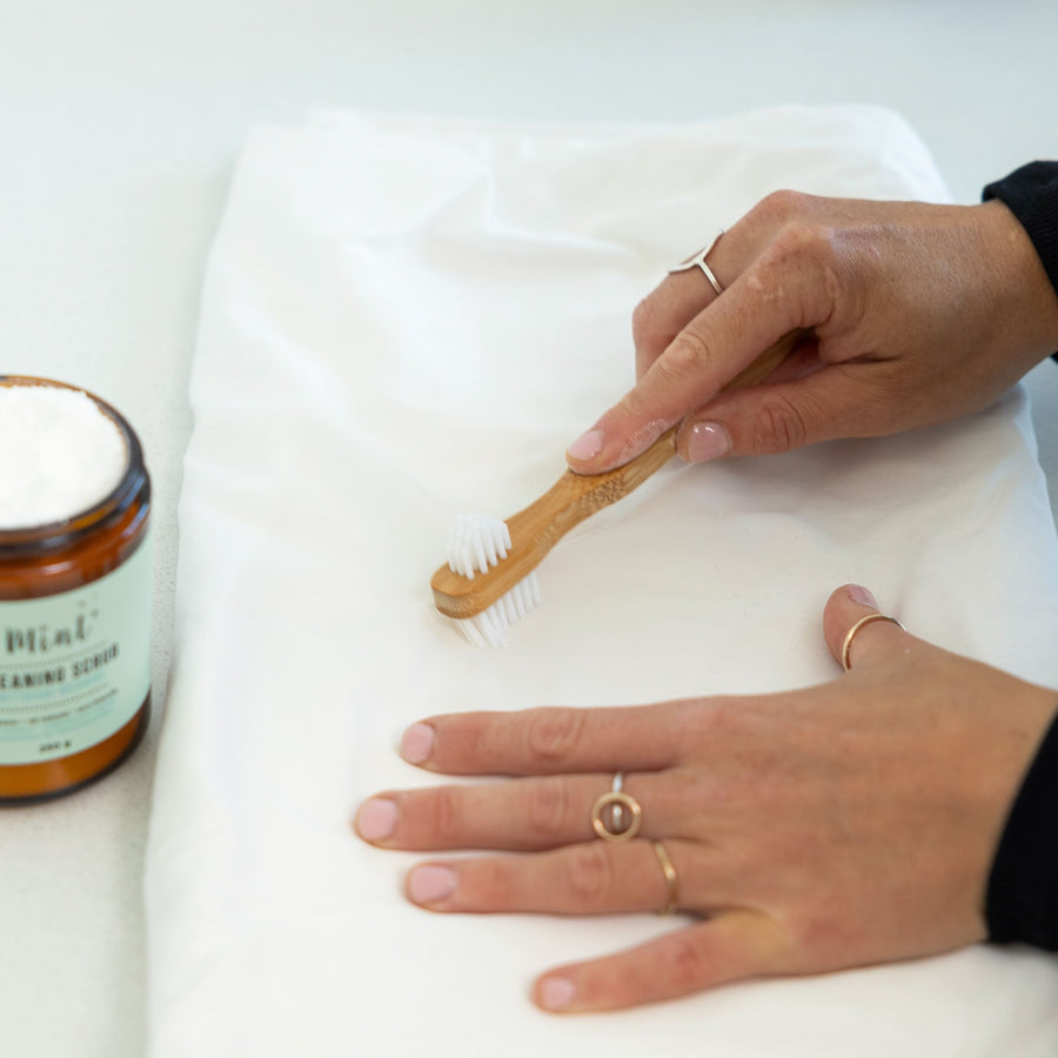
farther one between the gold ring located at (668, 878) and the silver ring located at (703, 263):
the silver ring
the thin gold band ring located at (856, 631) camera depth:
512 mm
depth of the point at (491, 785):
470 mm
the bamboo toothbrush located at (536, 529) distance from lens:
529 mm
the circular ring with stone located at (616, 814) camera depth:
465 mm
